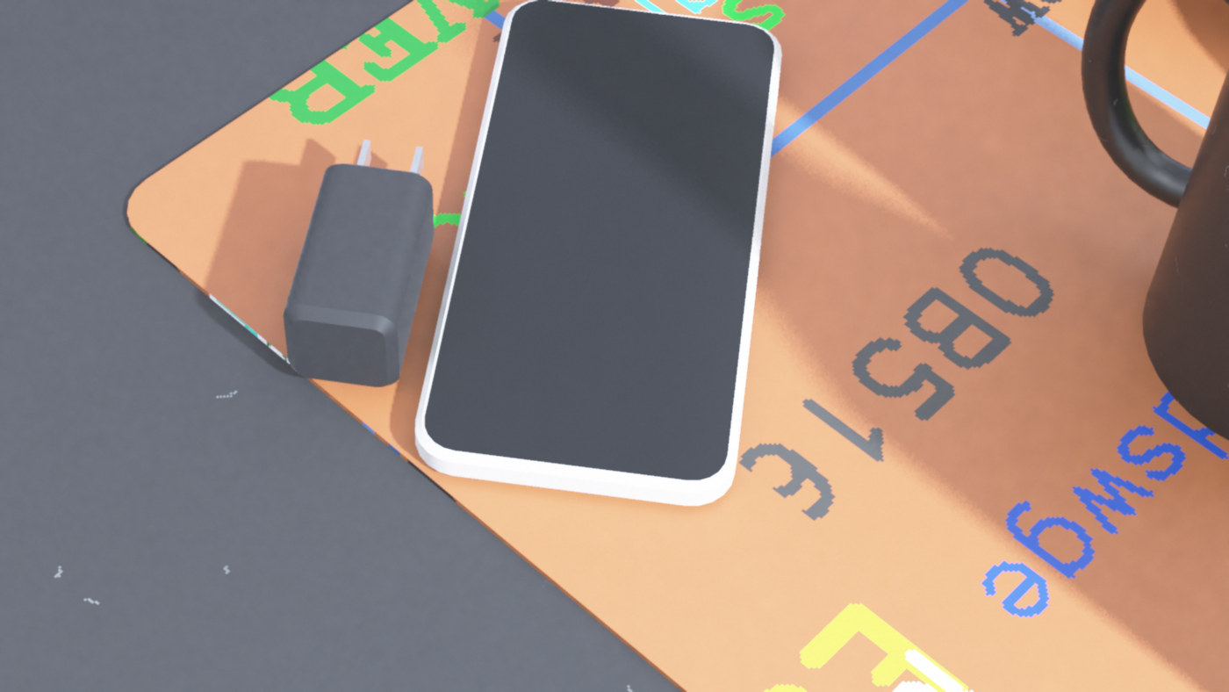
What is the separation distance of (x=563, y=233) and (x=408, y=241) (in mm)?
43

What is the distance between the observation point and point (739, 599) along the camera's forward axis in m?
0.483

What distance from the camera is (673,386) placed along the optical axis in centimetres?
50.7

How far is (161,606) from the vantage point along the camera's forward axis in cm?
47.8

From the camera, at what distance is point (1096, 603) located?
48.6 cm

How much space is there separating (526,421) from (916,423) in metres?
0.089

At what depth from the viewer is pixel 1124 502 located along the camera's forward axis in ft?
1.651

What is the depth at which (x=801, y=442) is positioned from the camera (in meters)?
0.509

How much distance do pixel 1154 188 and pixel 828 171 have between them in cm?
8.0

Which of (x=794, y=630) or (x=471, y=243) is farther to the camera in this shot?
(x=471, y=243)

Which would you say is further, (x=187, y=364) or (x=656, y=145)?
(x=656, y=145)

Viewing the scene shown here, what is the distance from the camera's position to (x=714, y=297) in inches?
20.62

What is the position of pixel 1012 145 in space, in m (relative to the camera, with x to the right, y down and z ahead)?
(0.100, -0.050, 0.569)

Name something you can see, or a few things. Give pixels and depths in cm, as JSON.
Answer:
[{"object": "charger", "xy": [360, 273], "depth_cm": 50.1}]

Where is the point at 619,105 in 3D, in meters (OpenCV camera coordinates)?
(0.001, -0.059, 0.560)

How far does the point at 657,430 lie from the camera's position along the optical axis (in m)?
0.499
